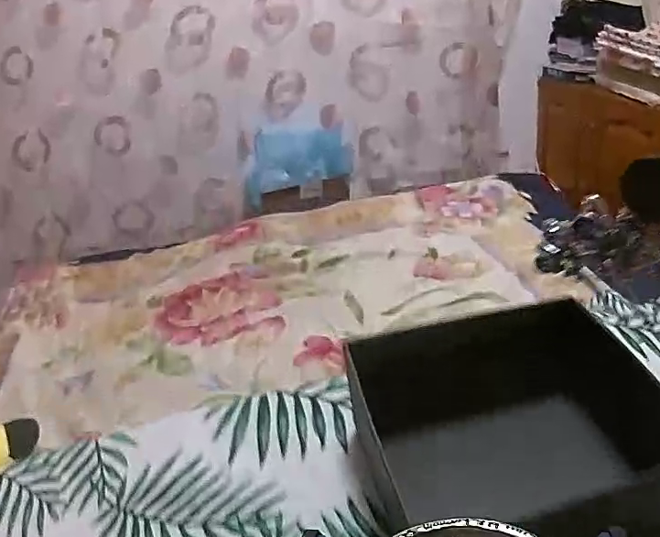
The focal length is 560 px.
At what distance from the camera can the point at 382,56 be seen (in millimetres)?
1984

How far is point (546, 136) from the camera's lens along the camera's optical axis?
2148mm

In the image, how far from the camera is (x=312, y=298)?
1.068 meters

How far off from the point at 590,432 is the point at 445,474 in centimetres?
8.2

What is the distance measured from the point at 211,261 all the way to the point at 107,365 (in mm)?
391

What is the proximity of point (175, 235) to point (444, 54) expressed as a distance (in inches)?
46.53

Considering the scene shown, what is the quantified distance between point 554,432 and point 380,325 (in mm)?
672

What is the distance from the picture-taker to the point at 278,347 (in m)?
0.914

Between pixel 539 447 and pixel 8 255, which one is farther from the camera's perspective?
pixel 8 255

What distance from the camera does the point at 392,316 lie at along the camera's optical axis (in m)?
0.962

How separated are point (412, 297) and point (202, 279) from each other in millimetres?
477

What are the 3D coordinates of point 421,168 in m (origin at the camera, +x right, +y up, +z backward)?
(0.336, 0.391, -2.140)

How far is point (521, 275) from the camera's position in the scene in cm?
104.1

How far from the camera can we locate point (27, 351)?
100.6cm

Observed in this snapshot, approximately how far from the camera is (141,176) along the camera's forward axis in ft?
6.452

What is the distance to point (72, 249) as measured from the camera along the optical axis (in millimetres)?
1993

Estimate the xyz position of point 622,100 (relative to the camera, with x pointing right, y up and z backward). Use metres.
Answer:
(0.913, 0.605, -1.640)

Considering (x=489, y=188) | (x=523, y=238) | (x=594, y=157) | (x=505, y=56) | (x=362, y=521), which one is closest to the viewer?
(x=362, y=521)

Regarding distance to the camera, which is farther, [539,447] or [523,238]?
[523,238]

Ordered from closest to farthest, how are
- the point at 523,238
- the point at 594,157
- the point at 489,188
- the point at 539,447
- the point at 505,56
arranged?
the point at 539,447
the point at 523,238
the point at 489,188
the point at 594,157
the point at 505,56

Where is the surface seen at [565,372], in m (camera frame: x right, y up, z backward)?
(0.128, -0.055, -0.286)

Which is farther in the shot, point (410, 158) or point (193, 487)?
point (410, 158)

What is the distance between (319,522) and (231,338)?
0.746 meters
